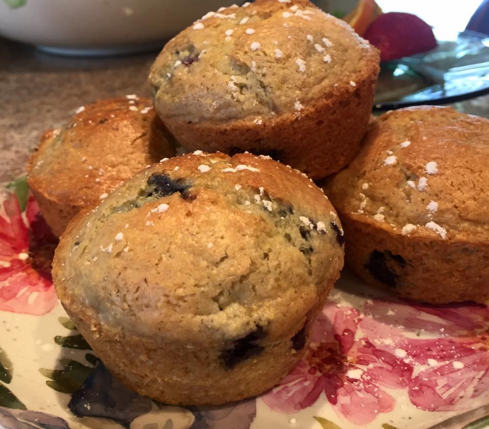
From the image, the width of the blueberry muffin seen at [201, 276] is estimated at 70 mm.
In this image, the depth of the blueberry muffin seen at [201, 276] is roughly 176 mm.
